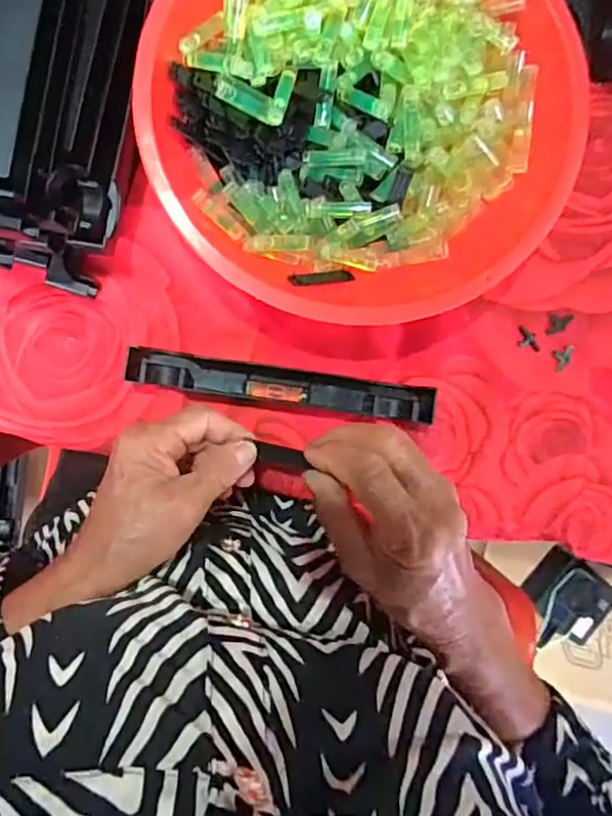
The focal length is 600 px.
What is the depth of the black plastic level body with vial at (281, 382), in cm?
38.9
